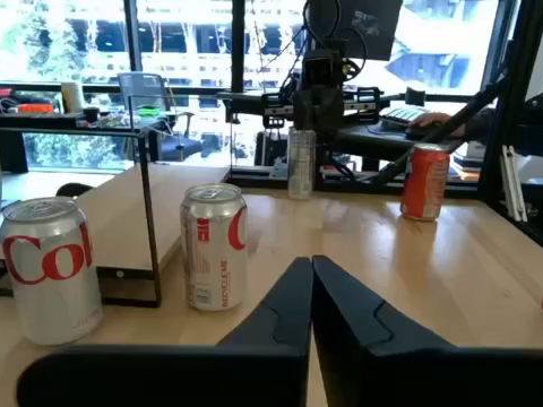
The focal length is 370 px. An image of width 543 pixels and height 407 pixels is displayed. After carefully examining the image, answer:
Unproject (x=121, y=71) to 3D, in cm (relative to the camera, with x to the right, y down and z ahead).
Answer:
(-124.5, -109.3, 303.9)

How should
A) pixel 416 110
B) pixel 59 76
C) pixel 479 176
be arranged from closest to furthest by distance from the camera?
pixel 479 176 < pixel 416 110 < pixel 59 76

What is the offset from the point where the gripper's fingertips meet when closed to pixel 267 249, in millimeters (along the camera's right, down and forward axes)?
(-16, 43, 397)

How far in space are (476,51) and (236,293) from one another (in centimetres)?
347.6

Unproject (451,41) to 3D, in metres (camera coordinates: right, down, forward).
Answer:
(1.495, -1.345, 3.023)

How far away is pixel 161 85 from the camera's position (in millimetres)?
2970

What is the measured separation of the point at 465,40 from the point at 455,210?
3.00 metres

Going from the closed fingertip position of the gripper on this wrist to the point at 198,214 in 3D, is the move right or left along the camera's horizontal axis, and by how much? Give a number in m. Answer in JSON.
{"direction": "left", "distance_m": 0.075}

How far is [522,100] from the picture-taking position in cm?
66.3

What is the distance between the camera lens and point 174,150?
7.802ft

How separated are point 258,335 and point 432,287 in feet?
1.38

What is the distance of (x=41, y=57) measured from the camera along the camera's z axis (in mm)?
3079

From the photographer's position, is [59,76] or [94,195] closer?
[94,195]

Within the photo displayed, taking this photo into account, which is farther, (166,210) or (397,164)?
(397,164)

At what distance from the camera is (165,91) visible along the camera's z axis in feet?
9.80

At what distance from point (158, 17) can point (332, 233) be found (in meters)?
3.04

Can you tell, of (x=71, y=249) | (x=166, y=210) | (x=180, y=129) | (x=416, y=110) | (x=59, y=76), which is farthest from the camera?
(x=59, y=76)

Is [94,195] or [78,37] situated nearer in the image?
[94,195]

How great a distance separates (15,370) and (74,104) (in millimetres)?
2483

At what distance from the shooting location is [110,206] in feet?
1.73

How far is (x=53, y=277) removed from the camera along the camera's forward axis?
0.976 ft

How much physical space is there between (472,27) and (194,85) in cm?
234.9

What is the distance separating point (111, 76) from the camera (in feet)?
10.27

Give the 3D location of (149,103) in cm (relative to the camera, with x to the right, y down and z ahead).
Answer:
(-99.1, -81.4, 298.5)

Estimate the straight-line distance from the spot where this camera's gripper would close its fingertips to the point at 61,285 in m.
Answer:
0.27

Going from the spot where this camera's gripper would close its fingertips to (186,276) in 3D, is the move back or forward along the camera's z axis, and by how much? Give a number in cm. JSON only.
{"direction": "forward", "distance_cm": 25.7}

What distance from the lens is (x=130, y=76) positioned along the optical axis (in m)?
2.94
